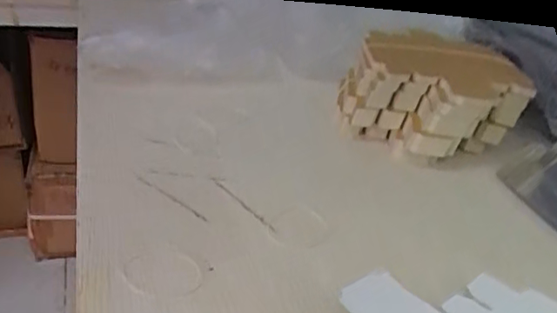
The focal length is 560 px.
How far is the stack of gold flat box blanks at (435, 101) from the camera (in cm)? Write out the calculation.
Edges: (347, 73), (519, 118)
Real span ≈ 19.9 cm
Span in pixels = √((519 − 347)² + (118 − 73)²) = 178 px
Depth = focal length × real span / span in pixels = 560 × 19.9 / 178 = 62.6 cm
